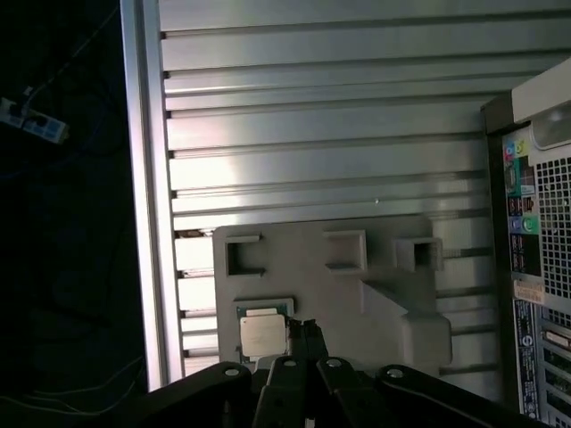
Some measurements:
**Camera-to-grey fixture plate at (357,285) range?
[A] 160 millimetres
[B] 74 millimetres
[C] 736 millimetres
[D] 343 millimetres**
D

**In terms of depth, which comes first from the camera: pixel (545,353) or pixel (79,306)?
[A] pixel (79,306)
[B] pixel (545,353)**
B

**Say whether pixel (51,237) is located less than 500 millimetres from the camera that shot this.
[A] No
[B] Yes**
A

**Looking at this photo, is pixel (299,352) or pixel (373,14) farther from where the picture was taken?
[A] pixel (373,14)
[B] pixel (299,352)**
A

**From where this photo was taken, how far away is the cpu at (261,334)?
[A] 530 millimetres
[B] 1398 millimetres
[C] 326 millimetres
[D] 860 millimetres**
C

**What's the camera's distance to pixel (106,259)?
[A] 274 millimetres
[B] 1140 millimetres
[C] 558 millimetres
[D] 134 millimetres**
B

